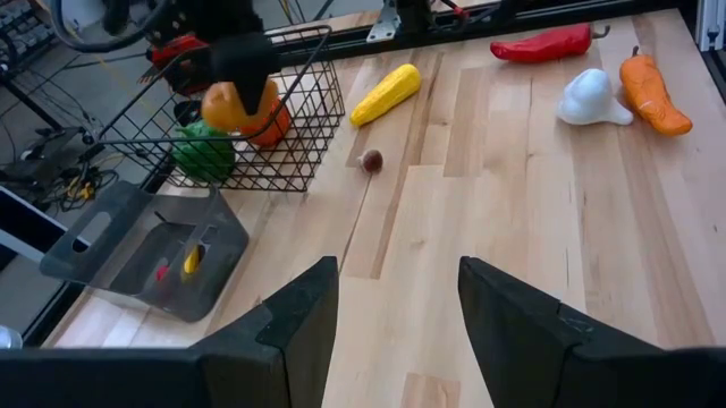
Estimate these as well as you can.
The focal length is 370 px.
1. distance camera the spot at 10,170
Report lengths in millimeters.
2653
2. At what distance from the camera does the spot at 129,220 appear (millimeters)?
493
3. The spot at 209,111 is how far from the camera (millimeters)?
430
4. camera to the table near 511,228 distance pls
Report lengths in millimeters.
354
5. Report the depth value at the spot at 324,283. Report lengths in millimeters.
86
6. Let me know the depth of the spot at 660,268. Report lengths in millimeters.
291
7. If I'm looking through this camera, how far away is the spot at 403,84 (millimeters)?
516
